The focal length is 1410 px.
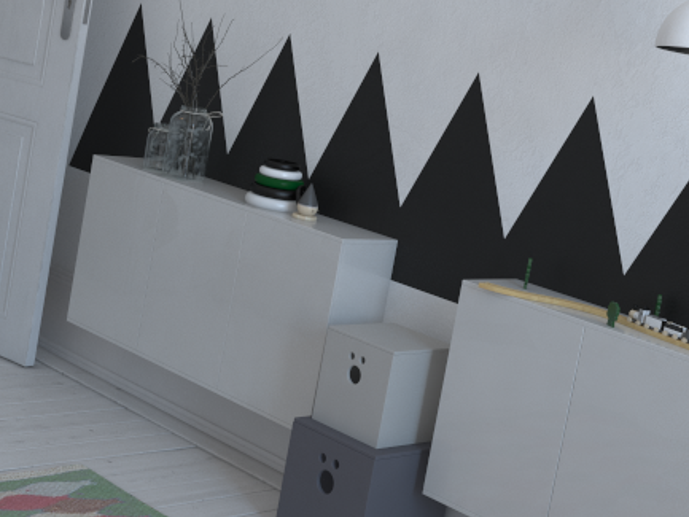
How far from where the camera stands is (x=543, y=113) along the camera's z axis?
2937mm

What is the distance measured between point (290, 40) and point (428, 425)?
1062mm

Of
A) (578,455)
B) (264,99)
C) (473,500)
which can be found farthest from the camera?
(264,99)

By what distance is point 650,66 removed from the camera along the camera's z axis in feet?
9.02

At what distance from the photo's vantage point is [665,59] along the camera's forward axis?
272cm

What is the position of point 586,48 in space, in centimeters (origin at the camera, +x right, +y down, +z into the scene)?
(50, -43, 286)

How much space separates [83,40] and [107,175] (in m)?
0.39

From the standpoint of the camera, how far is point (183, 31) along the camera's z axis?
12.3 ft

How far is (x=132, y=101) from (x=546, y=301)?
1631 mm

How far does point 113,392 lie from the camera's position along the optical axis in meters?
3.86

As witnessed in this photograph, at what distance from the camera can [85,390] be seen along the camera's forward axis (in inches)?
152

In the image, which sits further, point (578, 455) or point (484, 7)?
point (484, 7)

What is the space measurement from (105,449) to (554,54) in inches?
55.9

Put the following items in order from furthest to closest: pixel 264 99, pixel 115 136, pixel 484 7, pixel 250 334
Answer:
pixel 115 136 > pixel 264 99 > pixel 250 334 > pixel 484 7

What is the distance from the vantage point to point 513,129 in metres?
2.99

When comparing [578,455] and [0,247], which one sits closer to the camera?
[578,455]

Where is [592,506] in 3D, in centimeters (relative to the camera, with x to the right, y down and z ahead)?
(46, 46, 264)

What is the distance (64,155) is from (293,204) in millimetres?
840

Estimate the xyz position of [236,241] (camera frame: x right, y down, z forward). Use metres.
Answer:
(-0.25, -0.04, 3.37)

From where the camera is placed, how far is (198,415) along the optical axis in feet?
12.1

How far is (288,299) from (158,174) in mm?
607

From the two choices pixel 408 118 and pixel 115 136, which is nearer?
pixel 408 118

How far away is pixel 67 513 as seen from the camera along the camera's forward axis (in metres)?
2.97
